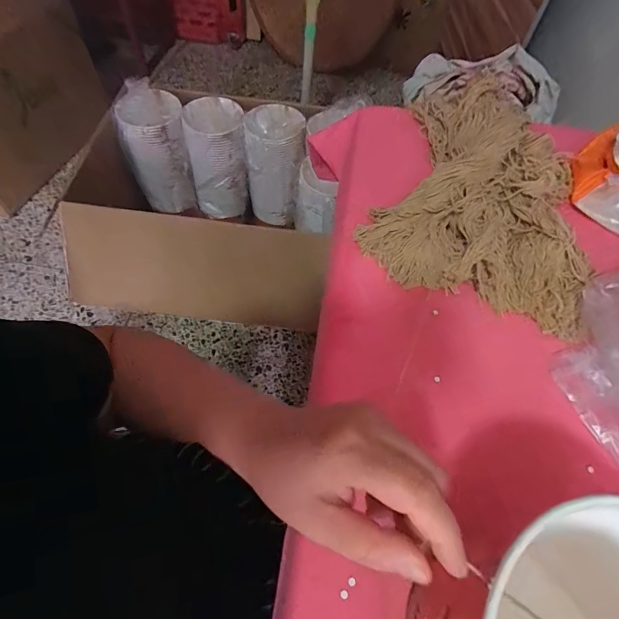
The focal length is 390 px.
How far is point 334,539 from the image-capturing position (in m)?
0.192

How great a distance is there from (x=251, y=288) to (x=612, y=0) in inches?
48.86

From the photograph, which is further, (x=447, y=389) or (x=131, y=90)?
(x=131, y=90)

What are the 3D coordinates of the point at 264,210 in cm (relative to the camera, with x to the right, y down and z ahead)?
(-14.4, -31.8, 125.8)

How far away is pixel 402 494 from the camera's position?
0.562 ft

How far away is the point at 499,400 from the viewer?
1.188ft

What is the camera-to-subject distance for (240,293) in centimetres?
78.8

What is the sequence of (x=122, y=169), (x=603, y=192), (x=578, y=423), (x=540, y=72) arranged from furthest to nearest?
(x=122, y=169), (x=540, y=72), (x=603, y=192), (x=578, y=423)

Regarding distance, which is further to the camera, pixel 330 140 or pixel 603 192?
pixel 330 140

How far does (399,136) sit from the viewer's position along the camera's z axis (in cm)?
59.5

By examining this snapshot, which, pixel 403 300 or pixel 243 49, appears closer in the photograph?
pixel 403 300

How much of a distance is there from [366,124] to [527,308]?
364 millimetres

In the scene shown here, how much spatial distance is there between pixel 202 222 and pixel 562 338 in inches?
25.62

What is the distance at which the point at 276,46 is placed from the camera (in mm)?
2081

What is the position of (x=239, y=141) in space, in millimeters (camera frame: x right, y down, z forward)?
(-185, -447, 1044)

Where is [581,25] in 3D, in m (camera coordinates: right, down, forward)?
(0.778, -0.812, 1.123)

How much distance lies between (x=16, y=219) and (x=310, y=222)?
1.108m

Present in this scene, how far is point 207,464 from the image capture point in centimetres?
48.2

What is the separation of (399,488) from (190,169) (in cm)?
113.7

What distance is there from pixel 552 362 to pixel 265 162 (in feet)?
3.010

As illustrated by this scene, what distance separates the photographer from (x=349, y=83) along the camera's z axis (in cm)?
212.9

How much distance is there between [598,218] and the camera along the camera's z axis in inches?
19.07

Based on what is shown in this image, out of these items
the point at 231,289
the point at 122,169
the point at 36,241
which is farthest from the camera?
the point at 36,241
